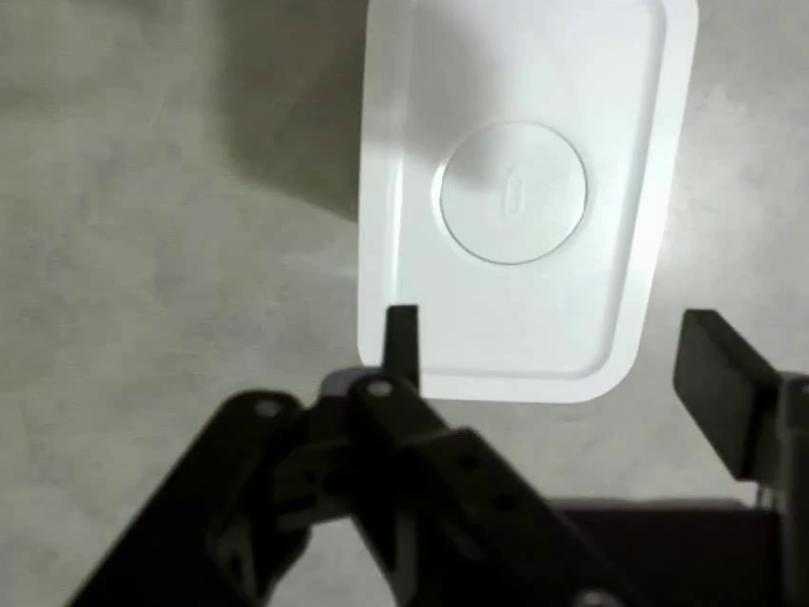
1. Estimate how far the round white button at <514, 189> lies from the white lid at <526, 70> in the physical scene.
Approximately 0.039 m
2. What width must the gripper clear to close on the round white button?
Approximately 0.049 m
